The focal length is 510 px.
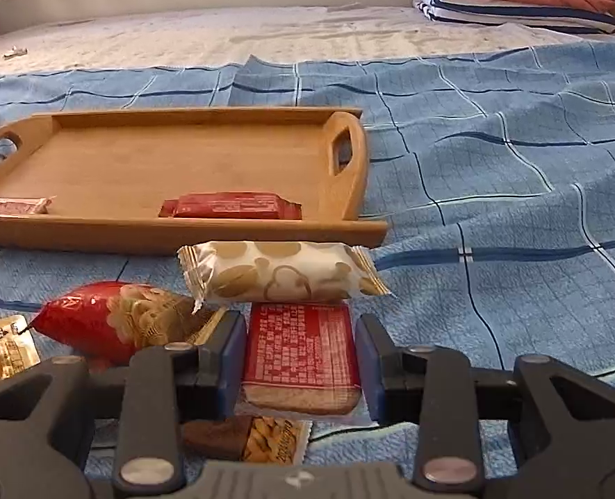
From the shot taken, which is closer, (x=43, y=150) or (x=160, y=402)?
(x=160, y=402)

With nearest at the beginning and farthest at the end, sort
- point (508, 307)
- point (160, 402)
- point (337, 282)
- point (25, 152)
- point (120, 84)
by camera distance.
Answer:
point (160, 402) < point (337, 282) < point (508, 307) < point (25, 152) < point (120, 84)

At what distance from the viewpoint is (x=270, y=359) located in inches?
5.18

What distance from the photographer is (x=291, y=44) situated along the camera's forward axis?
979 mm

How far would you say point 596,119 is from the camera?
0.532m

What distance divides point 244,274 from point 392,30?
110.3cm

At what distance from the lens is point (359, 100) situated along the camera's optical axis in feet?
1.977

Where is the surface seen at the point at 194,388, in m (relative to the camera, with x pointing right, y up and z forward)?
(-0.021, -0.026, 0.091)

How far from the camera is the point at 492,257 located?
0.293 metres

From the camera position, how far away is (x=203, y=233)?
0.313 metres

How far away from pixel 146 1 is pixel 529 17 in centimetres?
120.7

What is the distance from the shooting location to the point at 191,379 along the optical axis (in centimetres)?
9.3

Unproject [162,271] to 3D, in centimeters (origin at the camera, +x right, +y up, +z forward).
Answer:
(-8.8, -1.4, 31.0)

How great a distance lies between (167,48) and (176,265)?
799mm

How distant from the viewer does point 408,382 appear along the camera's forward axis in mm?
91

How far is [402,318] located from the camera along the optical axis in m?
0.264

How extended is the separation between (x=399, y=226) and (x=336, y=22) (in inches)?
40.80

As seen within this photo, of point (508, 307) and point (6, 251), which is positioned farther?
point (6, 251)

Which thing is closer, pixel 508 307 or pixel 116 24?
pixel 508 307

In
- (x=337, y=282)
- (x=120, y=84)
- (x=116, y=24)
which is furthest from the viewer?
(x=116, y=24)

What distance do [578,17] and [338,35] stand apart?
27.02 inches

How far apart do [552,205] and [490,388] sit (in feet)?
0.903

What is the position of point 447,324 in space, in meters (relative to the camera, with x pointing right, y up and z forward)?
(0.072, -0.040, 0.261)
